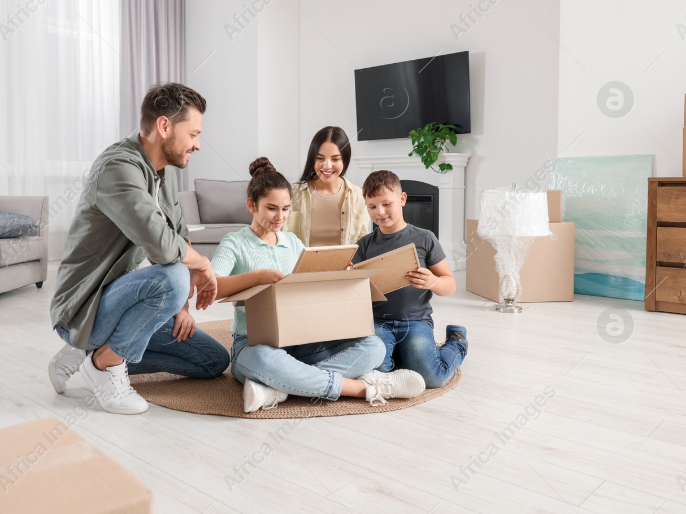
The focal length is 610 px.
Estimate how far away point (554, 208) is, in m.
3.393
